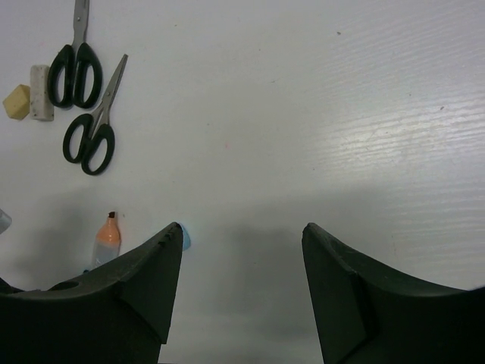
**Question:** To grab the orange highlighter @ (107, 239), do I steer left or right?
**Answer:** left

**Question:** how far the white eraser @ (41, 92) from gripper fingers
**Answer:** 27.3cm

